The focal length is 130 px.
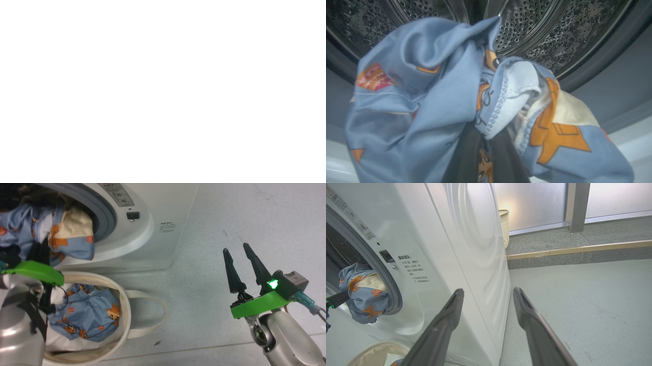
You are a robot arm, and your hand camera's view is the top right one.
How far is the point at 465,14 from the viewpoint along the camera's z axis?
37.3 centimetres
